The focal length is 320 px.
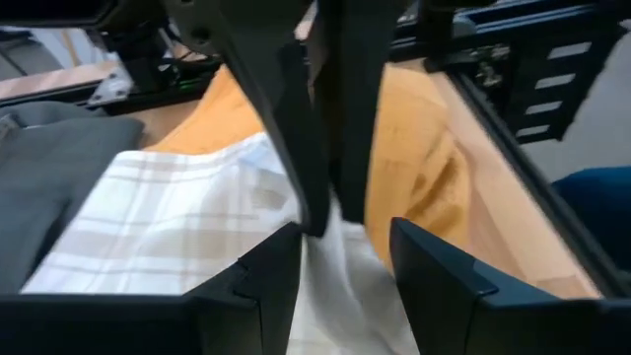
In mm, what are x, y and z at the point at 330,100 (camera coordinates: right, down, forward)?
(4, -24, 93)

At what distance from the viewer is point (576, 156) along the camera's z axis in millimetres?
1250

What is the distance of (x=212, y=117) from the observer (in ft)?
1.059

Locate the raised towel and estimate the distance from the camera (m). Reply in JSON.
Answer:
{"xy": [335, 266], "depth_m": 0.102}

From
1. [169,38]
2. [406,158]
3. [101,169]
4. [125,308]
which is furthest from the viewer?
[169,38]

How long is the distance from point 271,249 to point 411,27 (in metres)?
0.417

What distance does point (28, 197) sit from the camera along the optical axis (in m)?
0.273

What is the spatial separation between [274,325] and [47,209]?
0.979 ft

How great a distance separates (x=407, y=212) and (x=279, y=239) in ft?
0.526

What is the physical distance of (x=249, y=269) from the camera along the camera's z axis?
6.8 cm

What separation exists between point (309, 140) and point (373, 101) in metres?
0.021

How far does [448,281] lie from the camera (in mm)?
68

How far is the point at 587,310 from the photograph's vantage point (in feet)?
0.123

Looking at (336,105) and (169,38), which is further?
(169,38)

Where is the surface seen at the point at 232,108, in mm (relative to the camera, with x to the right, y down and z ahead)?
(-87, -73, 321)

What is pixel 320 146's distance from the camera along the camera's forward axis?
0.306ft

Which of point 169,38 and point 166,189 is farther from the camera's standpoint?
point 169,38

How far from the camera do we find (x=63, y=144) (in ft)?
1.063
